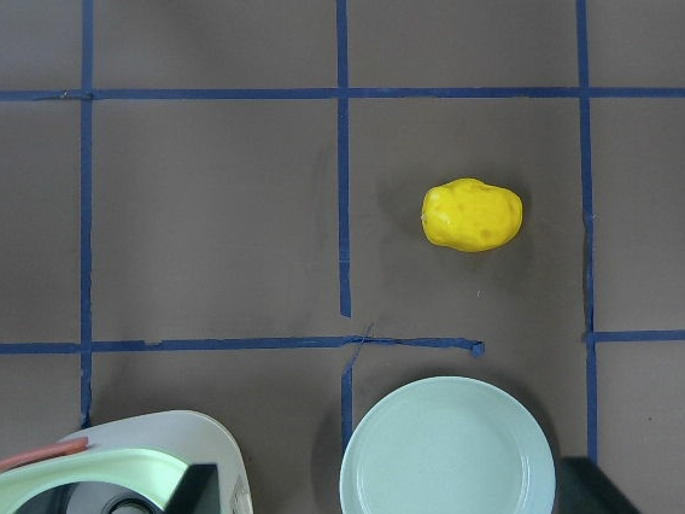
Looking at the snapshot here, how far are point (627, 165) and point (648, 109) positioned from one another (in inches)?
2.39

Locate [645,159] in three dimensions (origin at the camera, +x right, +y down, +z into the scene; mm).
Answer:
(300, -96, 548)

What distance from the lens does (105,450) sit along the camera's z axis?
1.225ft

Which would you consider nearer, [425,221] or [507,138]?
[425,221]

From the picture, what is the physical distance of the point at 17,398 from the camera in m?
0.53

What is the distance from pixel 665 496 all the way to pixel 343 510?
319mm

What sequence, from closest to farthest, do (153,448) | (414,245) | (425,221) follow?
(153,448) < (425,221) < (414,245)

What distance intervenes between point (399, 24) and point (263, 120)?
162 mm

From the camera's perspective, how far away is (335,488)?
530 millimetres

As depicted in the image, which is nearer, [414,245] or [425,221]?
[425,221]

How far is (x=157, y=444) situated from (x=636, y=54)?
1.836 ft

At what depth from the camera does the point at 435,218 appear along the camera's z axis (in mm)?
493

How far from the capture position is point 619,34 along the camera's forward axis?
551mm

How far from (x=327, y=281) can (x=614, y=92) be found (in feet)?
1.11

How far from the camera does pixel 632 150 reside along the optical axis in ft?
1.80

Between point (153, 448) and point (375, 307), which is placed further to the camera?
point (375, 307)

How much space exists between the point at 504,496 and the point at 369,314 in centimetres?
21.6

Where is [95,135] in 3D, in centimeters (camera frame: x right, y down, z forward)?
(-23.4, -11.5, 53.4)

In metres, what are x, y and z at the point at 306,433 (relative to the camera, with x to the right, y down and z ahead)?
(-0.034, 0.169, 0.531)

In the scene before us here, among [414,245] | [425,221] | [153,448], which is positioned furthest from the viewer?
[414,245]

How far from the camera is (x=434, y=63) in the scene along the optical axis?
0.55 meters

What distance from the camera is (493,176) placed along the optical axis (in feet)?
1.78

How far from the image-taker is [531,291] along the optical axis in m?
0.54
